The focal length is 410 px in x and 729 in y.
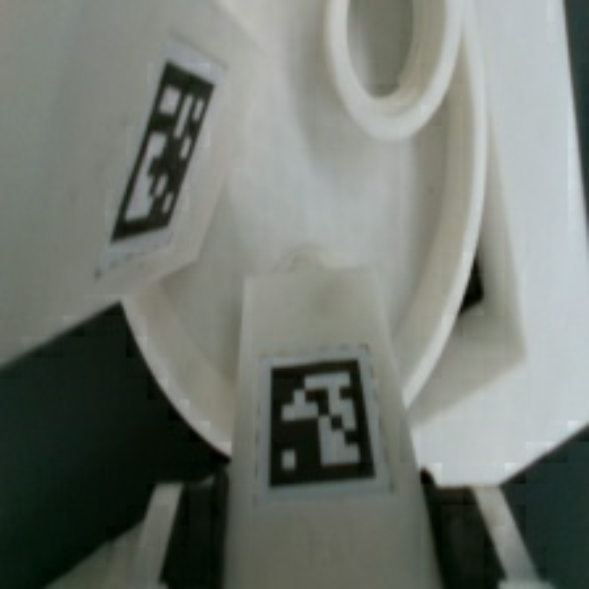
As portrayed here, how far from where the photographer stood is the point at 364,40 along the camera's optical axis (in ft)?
0.402

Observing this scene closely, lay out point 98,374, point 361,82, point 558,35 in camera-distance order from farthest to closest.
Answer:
point 98,374 → point 361,82 → point 558,35

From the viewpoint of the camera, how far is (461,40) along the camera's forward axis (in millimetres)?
105

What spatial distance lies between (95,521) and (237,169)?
0.329 feet

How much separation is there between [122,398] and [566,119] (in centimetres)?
14.9

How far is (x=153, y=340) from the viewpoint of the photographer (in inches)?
4.75

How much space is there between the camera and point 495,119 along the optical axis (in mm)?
106

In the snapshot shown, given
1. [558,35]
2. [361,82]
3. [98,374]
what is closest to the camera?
[558,35]

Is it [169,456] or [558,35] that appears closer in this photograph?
[558,35]

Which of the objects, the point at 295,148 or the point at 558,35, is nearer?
the point at 558,35

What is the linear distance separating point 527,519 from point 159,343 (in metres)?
0.143

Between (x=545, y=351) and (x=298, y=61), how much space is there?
0.085m

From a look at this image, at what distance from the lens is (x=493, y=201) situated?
0.117 m

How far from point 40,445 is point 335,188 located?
0.407 ft

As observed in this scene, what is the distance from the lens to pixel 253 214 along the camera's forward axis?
13.3 cm

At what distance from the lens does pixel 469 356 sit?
130 mm

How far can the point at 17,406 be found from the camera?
0.509 ft

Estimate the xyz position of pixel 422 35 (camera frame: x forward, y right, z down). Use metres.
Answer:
(0.116, 0.034, -0.040)

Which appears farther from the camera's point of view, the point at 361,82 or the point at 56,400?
the point at 56,400

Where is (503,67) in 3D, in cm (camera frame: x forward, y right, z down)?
(10.4, 5.1, -3.1)

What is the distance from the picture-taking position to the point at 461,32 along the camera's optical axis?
0.104m

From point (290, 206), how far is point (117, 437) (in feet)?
0.277

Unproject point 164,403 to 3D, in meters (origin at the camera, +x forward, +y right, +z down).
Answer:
(0.154, -0.050, 0.024)
